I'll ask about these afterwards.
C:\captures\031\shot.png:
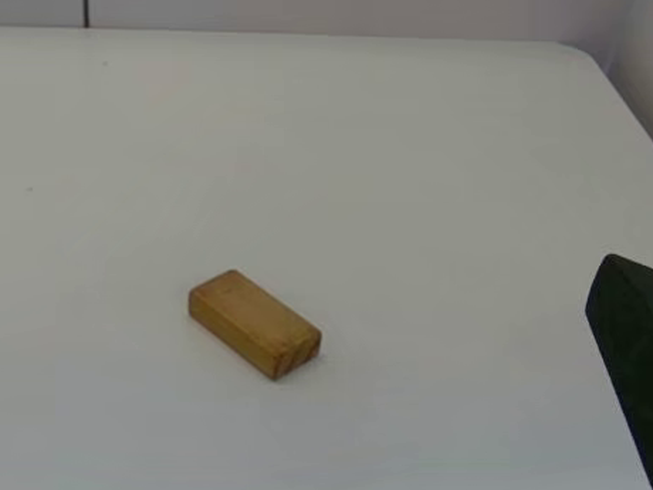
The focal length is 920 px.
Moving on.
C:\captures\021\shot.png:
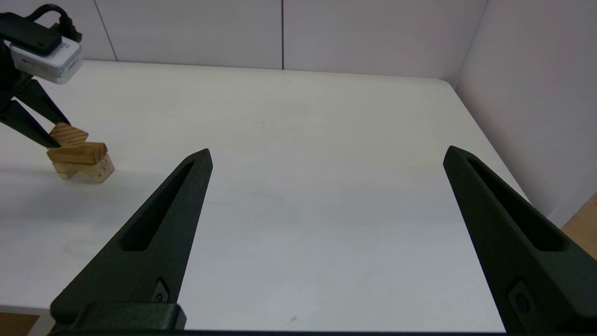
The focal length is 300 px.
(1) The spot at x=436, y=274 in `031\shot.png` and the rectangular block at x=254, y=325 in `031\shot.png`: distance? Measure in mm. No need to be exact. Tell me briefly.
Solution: Roughly 126 millimetres in a straight line.
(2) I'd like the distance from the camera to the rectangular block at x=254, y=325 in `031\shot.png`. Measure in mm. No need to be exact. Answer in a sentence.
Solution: That's 432 millimetres.
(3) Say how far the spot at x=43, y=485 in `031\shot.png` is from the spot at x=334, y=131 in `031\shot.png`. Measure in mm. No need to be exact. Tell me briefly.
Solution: Best guess: 343 millimetres.
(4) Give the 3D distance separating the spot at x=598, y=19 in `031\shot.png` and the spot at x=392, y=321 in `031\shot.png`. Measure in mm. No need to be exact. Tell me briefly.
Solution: Straight line: 393 millimetres.
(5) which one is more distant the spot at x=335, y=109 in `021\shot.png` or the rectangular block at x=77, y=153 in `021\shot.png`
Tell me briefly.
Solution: The spot at x=335, y=109 in `021\shot.png`, by depth.
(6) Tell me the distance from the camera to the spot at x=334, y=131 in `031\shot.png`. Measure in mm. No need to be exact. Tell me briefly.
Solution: Somewhere near 632 millimetres.
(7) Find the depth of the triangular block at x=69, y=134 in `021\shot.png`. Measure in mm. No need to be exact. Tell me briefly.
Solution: Approximately 393 millimetres.
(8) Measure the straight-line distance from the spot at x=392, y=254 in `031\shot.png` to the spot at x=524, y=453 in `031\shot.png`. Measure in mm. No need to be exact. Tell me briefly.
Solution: Approximately 146 millimetres.
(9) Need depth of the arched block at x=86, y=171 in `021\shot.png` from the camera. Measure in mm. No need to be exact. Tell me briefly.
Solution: Roughly 418 millimetres from the viewpoint.
